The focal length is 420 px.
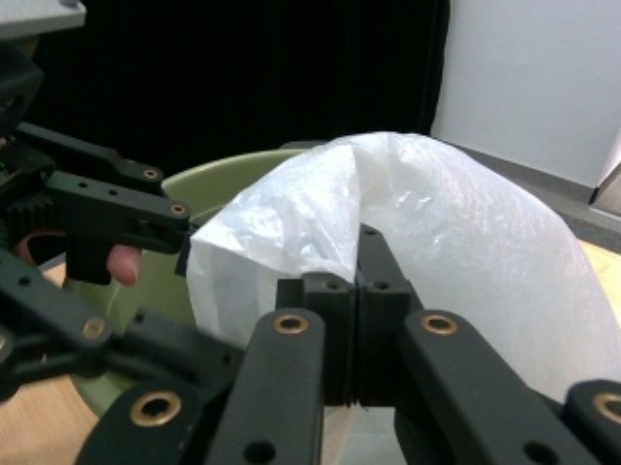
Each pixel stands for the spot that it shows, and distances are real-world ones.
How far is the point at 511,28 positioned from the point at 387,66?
20.29 inches

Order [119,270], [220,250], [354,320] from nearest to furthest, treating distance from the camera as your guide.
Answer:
[354,320]
[220,250]
[119,270]

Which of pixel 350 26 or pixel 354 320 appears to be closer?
pixel 354 320

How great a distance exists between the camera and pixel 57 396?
362mm

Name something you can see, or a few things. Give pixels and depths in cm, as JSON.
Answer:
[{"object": "bag", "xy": [433, 241], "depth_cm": 13.3}]

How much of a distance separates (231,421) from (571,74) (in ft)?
6.19

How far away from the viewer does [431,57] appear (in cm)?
157.6

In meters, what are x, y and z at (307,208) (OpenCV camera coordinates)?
(-0.001, -0.006, 0.105)

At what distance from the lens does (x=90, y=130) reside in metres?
1.17

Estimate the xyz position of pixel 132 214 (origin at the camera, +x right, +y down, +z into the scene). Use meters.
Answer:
(-0.067, -0.007, 0.158)

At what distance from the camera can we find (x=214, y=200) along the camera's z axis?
0.28 metres

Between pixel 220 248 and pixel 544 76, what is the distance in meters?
1.86

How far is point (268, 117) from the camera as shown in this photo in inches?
62.69

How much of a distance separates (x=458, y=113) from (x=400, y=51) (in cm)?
53.2

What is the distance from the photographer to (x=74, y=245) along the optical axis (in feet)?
0.55

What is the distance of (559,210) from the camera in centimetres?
165.1

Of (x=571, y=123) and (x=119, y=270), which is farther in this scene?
(x=571, y=123)

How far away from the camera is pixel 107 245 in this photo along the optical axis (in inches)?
6.63
